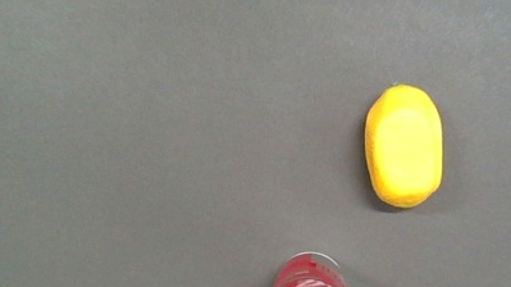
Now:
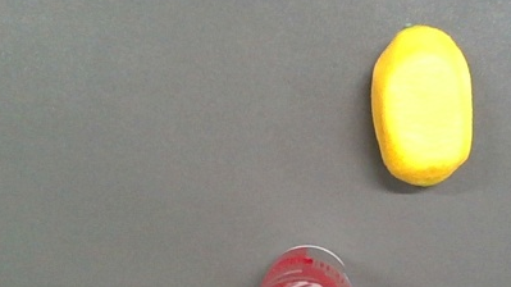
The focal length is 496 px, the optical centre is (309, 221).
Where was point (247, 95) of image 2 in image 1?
[267, 132]
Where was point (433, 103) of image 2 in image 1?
[411, 146]
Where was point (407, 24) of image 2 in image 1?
[394, 82]
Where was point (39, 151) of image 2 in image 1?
[98, 171]
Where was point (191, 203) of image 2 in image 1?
[219, 216]
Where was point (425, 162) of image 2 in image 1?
[405, 190]
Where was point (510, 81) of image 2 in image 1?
[474, 126]
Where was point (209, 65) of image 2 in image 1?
[237, 108]
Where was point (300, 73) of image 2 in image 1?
[309, 116]
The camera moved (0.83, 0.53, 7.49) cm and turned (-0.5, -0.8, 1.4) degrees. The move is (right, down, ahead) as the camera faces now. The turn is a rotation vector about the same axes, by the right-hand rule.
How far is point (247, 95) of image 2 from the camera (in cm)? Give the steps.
Match in image 1: (267, 132)
Lens distortion: small
Without the rotation = (267, 132) rotated by (0.5, 0.8, -1.4) degrees = (272, 129)
Parallax in y = 129 − 95 = 34 px
Pixels from centre = 129 − 221 = -92 px
Depth = (focal length × move down − pixels from centre × move ahead) ÷ parallax = (496 × 0.53 − (-92) × 7.49) ÷ 34 = (262.88 − (-689.08)) ÷ 34 = 951.96 ÷ 34 = 28.0 cm
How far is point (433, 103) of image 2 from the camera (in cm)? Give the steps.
Match in image 1: (411, 146)
Lens distortion: small
Without the rotation = (411, 146) rotated by (0.5, 0.8, -1.4) degrees = (416, 139)
Parallax in y = 139 − 103 = 36 px
Pixels from centre = 139 − 221 = -82 px
Depth = (focal length × move down − pixels from centre × move ahead) ÷ parallax = (496 × 0.53 − (-82) × 7.49) ÷ 36 = (262.88 − (-614.18)) ÷ 36 = 877.06 ÷ 36 = 24.4 cm
